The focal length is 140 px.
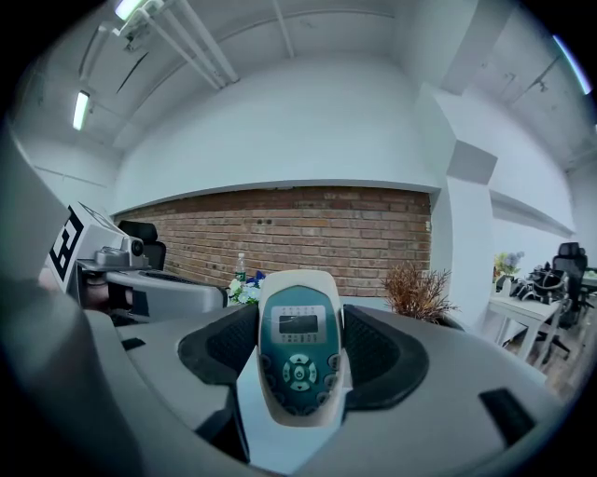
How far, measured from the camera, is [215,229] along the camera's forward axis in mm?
1031

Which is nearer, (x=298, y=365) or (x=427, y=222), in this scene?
(x=298, y=365)

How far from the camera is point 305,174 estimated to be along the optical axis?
2.488 feet

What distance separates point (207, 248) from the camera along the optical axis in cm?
104.0

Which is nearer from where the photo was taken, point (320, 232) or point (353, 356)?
point (353, 356)

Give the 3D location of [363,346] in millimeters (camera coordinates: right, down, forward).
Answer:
(34, 58, 61)

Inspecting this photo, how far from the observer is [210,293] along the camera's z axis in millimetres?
101

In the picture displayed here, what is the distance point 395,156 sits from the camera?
0.660 meters

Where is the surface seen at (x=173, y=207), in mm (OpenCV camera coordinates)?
(-1352, -328, 1183)

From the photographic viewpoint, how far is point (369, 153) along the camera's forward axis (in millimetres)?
691

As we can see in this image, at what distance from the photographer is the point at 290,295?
0.090 metres

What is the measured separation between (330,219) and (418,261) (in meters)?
0.619

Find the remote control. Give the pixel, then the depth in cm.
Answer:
[299,359], 7.0 cm

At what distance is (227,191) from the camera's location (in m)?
0.957

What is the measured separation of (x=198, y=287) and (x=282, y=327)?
0.076 m

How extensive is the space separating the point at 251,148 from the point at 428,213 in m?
1.259

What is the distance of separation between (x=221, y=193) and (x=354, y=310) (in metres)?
1.242
